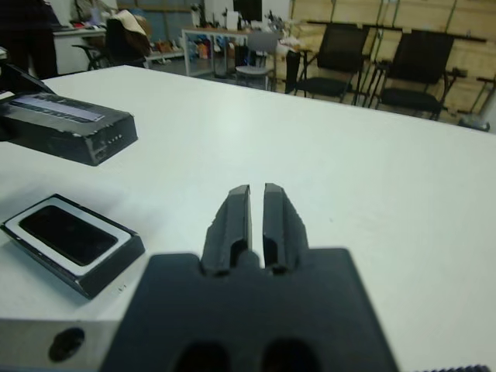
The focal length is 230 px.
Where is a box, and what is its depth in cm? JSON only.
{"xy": [117, 256], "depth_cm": 16.6}
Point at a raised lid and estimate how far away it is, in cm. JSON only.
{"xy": [66, 128], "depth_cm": 16.2}
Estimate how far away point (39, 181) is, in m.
0.260
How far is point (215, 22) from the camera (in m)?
3.681
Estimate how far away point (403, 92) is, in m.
2.191
